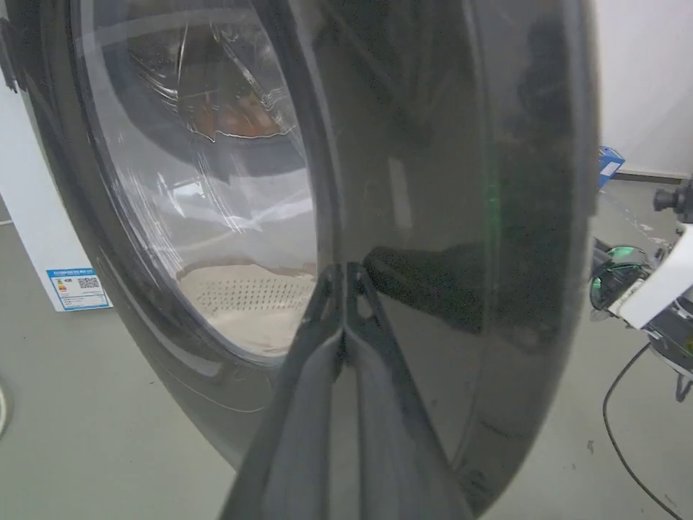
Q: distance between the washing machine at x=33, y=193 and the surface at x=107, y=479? 40.3 cm
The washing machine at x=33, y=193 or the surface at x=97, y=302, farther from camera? the surface at x=97, y=302
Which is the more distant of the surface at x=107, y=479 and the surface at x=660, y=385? the surface at x=660, y=385
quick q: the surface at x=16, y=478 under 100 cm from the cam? yes
